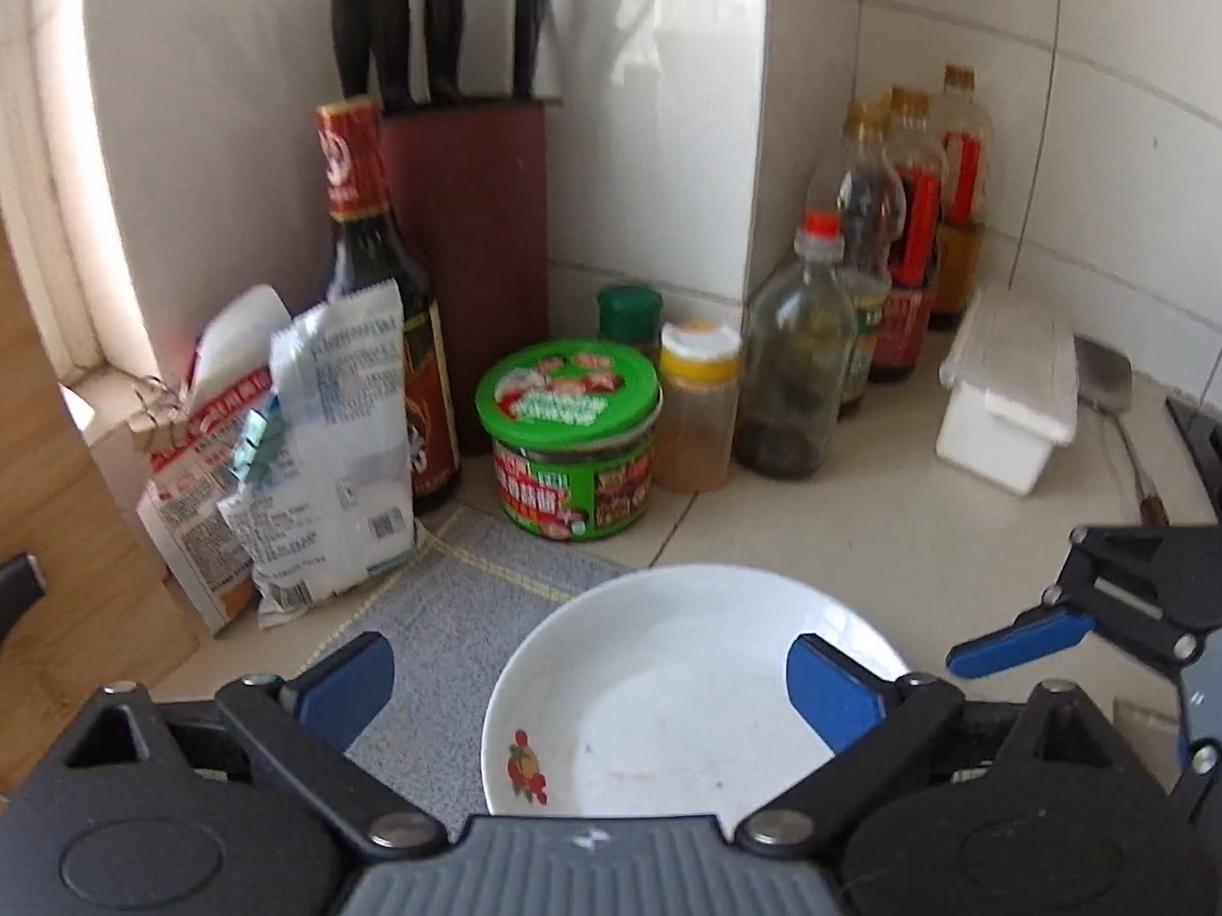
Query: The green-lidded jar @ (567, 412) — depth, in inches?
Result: 14 in
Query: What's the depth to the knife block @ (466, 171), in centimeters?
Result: 33 cm
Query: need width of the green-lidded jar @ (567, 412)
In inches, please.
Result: 4 in
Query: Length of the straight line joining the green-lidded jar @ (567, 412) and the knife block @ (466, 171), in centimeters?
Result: 15 cm
